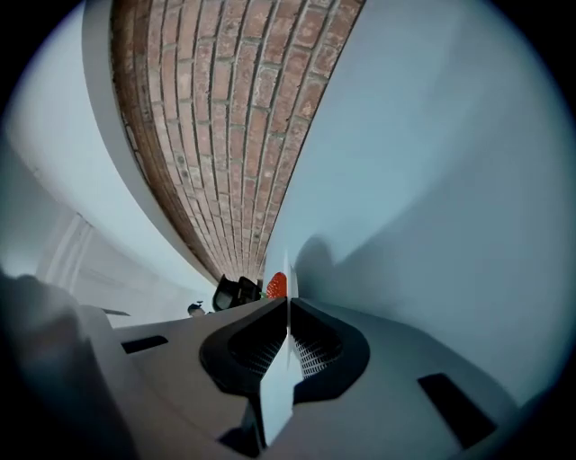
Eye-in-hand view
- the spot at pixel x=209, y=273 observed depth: 1718 mm
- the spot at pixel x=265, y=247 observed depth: 967 mm
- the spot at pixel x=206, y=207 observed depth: 640 mm
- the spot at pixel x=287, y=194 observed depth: 495 mm
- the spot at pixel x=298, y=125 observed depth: 325 mm
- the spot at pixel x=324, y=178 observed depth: 192 mm
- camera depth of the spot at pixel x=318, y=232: 186 mm
